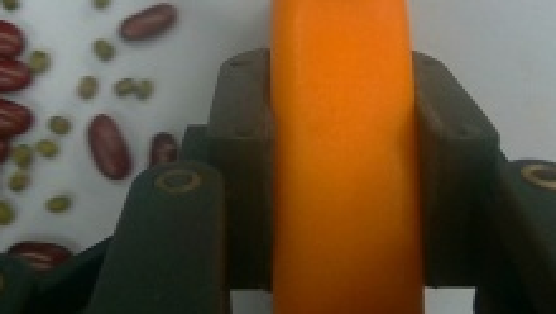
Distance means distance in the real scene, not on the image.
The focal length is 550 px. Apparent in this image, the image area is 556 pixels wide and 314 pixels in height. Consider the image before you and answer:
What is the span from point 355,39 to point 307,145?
1.6 cm

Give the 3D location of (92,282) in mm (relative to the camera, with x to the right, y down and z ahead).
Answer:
(-23, 15, 71)

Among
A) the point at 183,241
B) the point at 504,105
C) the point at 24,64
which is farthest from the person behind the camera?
the point at 504,105

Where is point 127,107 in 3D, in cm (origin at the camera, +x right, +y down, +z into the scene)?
(-3.8, -1.3, 13.8)

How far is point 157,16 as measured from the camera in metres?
0.14

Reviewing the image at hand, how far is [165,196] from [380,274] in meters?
0.03

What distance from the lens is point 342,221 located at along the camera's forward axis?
0.252 ft

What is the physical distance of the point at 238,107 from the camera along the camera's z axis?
8.2 centimetres

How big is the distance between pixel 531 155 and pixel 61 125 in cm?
13.1

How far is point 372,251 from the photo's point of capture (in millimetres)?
77

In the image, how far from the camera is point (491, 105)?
0.523ft

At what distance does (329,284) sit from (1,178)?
9.1 cm

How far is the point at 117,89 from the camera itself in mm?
137

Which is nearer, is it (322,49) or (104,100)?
(322,49)

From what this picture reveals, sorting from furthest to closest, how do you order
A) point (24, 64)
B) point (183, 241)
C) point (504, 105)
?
1. point (504, 105)
2. point (24, 64)
3. point (183, 241)

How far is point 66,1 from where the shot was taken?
5.33 inches

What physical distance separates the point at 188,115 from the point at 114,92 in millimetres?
19

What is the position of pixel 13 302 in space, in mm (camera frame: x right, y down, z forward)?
(-27, 15, 58)

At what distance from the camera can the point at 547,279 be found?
58 mm

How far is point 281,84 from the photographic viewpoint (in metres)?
0.08

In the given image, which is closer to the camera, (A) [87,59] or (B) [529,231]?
(B) [529,231]

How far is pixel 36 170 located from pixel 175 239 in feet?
0.28
